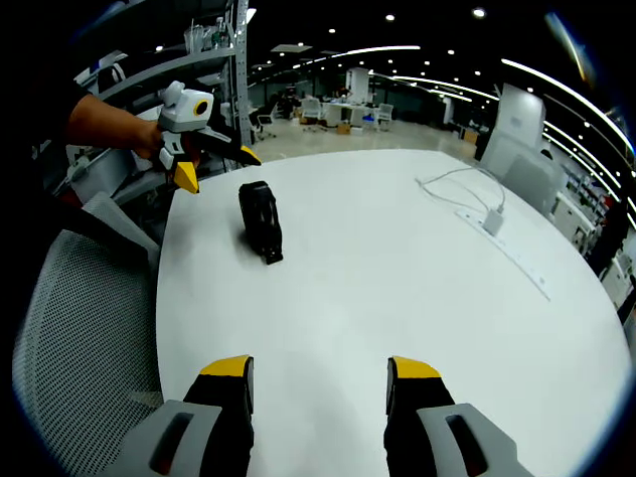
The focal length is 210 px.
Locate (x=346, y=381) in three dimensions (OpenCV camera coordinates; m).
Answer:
(0.025, 0.126, 0.157)

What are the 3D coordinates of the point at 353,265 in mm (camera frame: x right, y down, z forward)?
(45, 34, 266)

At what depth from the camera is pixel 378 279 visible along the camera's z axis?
247 mm

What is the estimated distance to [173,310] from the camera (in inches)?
8.14

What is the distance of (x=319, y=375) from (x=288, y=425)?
5.5 centimetres

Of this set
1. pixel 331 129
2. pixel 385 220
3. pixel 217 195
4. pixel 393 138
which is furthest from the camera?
pixel 331 129

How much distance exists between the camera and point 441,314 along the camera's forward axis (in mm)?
205

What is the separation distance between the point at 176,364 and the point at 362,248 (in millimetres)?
274

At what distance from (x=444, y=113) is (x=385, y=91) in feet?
5.379

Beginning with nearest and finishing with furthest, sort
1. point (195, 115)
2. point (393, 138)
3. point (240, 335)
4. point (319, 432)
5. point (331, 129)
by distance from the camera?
point (319, 432)
point (240, 335)
point (195, 115)
point (393, 138)
point (331, 129)

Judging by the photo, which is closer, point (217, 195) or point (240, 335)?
point (240, 335)

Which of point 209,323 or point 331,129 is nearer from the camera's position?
point 209,323

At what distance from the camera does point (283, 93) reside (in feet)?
14.442

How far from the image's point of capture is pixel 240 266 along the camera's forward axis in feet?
0.866

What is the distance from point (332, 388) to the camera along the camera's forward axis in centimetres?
15.2

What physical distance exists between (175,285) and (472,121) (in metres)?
5.836

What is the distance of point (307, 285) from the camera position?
0.792 ft

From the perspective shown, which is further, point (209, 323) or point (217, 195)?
point (217, 195)

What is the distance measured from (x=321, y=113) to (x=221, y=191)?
465.9cm

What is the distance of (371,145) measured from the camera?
10.495 feet

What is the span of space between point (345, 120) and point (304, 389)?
4830 millimetres

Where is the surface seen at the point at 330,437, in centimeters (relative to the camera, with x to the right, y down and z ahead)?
(1.0, 16.0, 11.6)

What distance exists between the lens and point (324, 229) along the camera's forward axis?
32.0 centimetres
